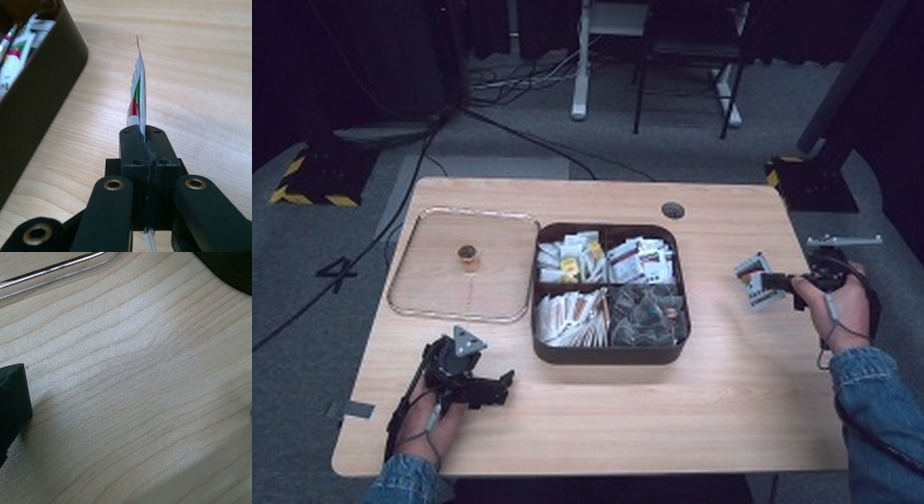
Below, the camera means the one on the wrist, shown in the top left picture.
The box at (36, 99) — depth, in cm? approximately 21.5 cm
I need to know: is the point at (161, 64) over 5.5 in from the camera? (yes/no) yes
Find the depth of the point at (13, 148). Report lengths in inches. approximately 8.1 in
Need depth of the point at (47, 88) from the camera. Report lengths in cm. approximately 22.5 cm
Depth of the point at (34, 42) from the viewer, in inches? approximately 9.1 in
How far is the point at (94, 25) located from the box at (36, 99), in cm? approximately 13.9 cm
